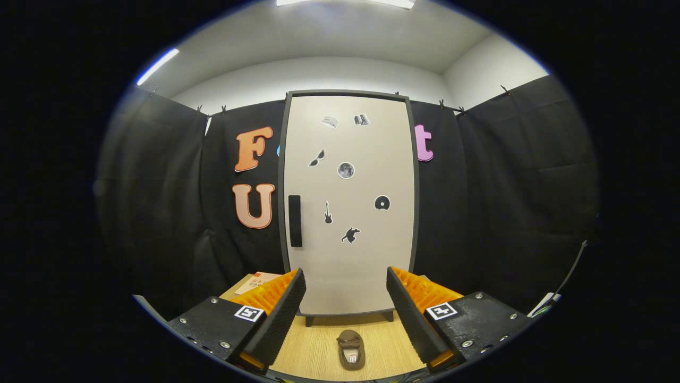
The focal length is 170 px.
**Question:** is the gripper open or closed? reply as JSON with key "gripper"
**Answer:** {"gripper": "open"}

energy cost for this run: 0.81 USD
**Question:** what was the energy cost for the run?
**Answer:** The energy cost for the run was 0.81 USD.

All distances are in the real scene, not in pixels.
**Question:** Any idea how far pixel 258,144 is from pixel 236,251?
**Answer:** 81.7 centimeters

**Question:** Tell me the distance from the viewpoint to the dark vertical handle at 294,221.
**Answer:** 40.4 centimeters

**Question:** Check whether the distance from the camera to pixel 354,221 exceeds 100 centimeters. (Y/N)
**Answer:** N

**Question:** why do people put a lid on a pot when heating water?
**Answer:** A lid traps heat and steam, so the water boils faster.

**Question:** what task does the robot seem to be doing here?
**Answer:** probably picking up a shoe or opening the cabinet

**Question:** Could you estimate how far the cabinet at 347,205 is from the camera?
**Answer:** 42.5 centimeters

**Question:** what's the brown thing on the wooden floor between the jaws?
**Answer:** a slipper or moccasin-style shoe

